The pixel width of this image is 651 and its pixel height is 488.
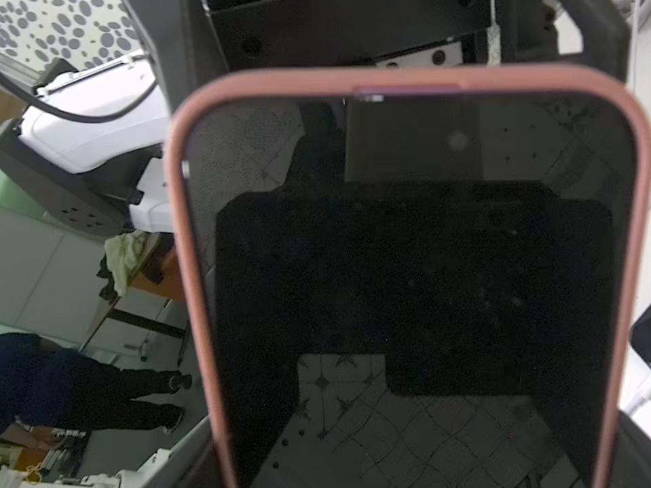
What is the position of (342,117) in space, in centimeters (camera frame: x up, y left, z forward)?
(1.8, -0.3, 6.9)

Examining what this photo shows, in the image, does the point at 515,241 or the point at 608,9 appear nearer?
the point at 515,241

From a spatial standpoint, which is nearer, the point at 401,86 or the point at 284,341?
the point at 401,86

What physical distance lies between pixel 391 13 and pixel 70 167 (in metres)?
0.344

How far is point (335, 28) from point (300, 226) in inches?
4.09

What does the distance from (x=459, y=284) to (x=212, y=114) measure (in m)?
0.048

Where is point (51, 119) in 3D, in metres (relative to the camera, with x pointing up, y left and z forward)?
(0.092, 0.202, 0.384)

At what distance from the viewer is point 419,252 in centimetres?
7.6

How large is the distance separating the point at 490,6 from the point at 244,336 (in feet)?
0.465

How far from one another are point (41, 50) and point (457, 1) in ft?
2.385

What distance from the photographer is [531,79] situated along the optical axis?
0.196ft

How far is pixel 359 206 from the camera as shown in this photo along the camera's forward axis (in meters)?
0.075

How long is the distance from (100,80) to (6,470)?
2.285 ft

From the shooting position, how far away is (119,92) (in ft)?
1.149

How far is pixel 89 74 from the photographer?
382mm

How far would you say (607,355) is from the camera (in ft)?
0.244

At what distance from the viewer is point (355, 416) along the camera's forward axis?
0.297 feet

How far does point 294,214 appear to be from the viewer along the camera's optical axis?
3.04 inches

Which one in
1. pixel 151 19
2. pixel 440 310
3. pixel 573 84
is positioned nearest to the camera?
pixel 573 84

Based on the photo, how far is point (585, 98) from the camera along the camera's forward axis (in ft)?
0.195

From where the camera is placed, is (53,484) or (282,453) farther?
(53,484)

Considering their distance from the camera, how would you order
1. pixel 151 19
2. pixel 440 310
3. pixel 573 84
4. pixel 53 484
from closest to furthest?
1. pixel 573 84
2. pixel 440 310
3. pixel 151 19
4. pixel 53 484

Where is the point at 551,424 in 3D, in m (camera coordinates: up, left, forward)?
(-0.031, -0.042, 0.082)
